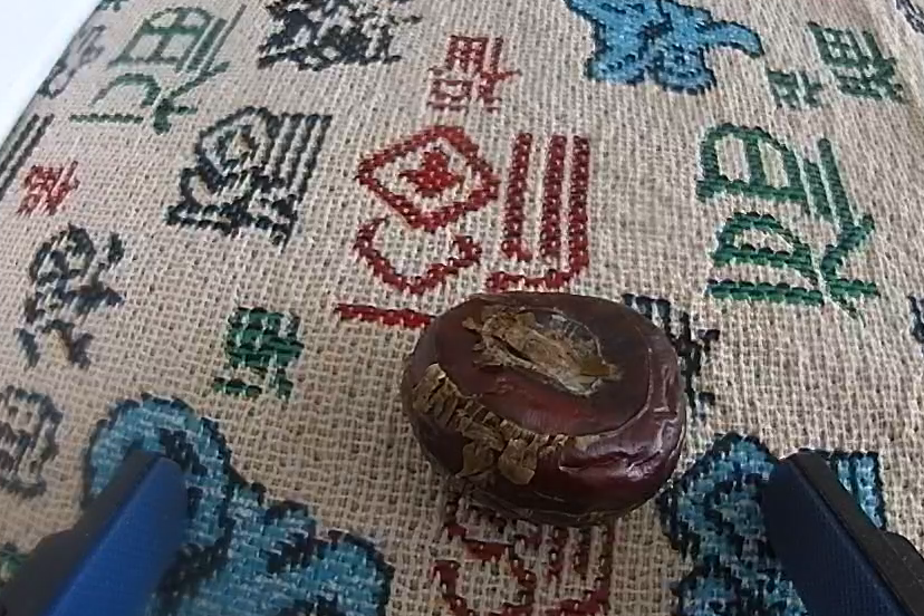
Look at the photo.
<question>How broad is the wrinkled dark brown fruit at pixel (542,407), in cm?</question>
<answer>Approximately 4.2 cm</answer>
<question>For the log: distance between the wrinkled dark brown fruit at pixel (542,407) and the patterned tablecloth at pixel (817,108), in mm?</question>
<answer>Approximately 131 mm</answer>
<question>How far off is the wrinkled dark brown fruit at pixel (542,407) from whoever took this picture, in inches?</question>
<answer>Approximately 3.7 in</answer>
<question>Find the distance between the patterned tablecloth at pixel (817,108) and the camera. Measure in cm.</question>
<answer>Approximately 17.0 cm</answer>
